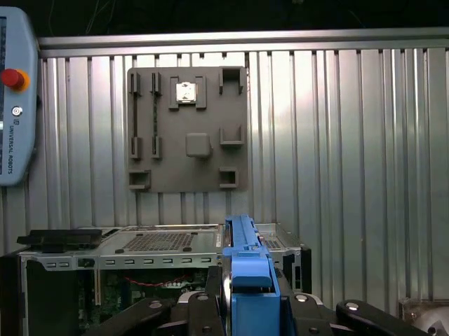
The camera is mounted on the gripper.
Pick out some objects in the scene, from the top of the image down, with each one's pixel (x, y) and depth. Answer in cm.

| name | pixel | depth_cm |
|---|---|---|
| black plastic part | [225, 73] | 45.9 |
| black plastic part | [155, 79] | 45.8 |
| black plastic part | [200, 81] | 46.9 |
| black plastic part | [135, 86] | 45.5 |
| black plastic part | [173, 106] | 46.7 |
| black plastic part | [156, 141] | 45.7 |
| black plastic part | [226, 142] | 44.1 |
| black plastic part | [136, 143] | 45.7 |
| black plastic part | [139, 180] | 45.8 |
| black plastic part | [53, 241] | 33.1 |
| black plastic part | [306, 253] | 31.7 |
| black plastic part | [214, 276] | 13.7 |
| black plastic part | [143, 317] | 9.7 |
| black plastic part | [204, 318] | 9.7 |
| black plastic part | [367, 319] | 9.9 |

